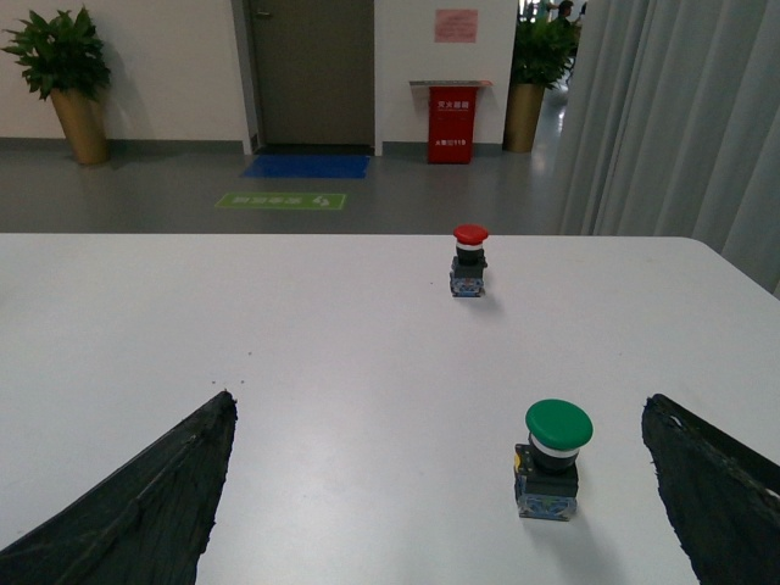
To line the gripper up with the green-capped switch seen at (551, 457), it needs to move 7.6 cm to the right.
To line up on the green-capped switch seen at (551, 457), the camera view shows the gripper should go down.
